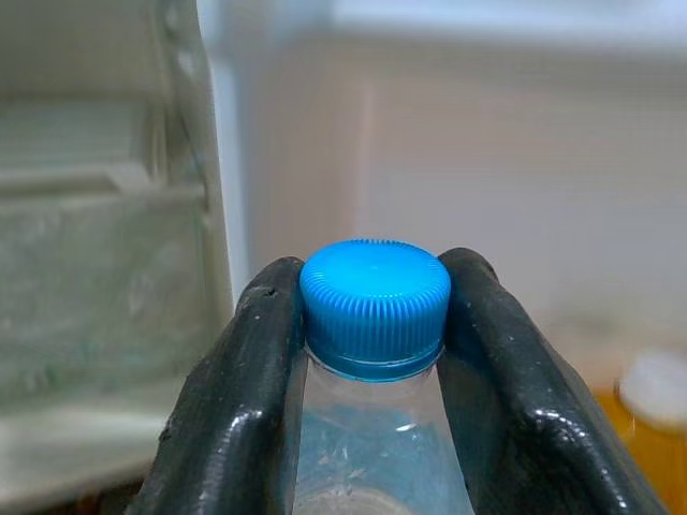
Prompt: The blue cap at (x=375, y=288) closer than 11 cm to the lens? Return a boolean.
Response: true

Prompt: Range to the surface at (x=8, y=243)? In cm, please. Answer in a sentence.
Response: The range from the camera to the surface at (x=8, y=243) is 35.0 cm.

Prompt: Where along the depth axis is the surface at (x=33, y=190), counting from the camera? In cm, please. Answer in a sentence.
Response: The image puts the surface at (x=33, y=190) at a depth of 33.3 cm.

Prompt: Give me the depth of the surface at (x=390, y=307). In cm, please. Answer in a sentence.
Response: In camera coordinates, the surface at (x=390, y=307) has a depth of 7.5 cm.

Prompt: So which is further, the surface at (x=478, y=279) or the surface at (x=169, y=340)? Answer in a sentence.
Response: Between the surface at (x=478, y=279) and the surface at (x=169, y=340), the one lying at greater depth is the surface at (x=169, y=340).

